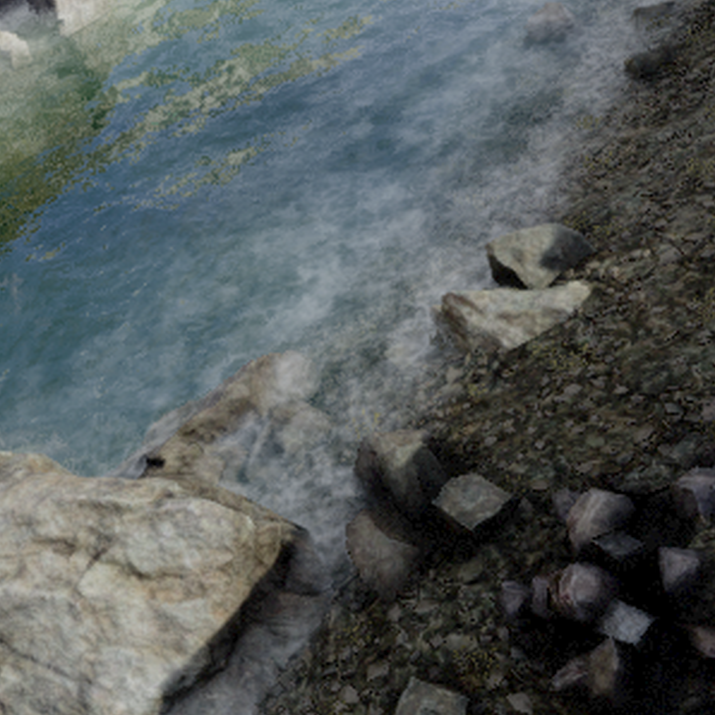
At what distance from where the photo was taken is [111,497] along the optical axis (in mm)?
8517

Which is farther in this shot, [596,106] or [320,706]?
[596,106]

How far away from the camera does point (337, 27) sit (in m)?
22.7

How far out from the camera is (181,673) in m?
8.32

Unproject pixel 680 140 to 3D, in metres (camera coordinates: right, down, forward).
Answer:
(4.77, -3.19, 13.07)

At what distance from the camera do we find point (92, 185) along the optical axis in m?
20.4

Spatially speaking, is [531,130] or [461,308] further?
[531,130]

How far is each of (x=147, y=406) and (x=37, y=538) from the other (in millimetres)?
5809

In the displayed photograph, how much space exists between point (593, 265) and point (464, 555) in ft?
16.0

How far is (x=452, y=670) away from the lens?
7791mm

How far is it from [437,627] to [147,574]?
335 centimetres

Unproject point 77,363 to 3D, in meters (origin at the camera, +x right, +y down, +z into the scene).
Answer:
(-5.99, 0.16, 15.75)

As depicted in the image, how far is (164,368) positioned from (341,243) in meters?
4.38

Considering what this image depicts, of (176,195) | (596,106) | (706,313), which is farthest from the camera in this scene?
(176,195)

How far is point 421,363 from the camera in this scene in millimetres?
11767

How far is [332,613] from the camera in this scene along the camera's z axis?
29.4ft

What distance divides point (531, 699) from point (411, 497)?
271 cm

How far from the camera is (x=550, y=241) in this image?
1181cm

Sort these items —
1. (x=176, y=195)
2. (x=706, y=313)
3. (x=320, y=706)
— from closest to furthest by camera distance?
(x=320, y=706) → (x=706, y=313) → (x=176, y=195)

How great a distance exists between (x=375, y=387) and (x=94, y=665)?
575 centimetres

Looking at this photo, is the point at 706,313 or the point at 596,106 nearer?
the point at 706,313

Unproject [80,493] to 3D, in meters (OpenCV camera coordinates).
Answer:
(-3.30, 1.62, 8.62)

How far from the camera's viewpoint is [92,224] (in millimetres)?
19295
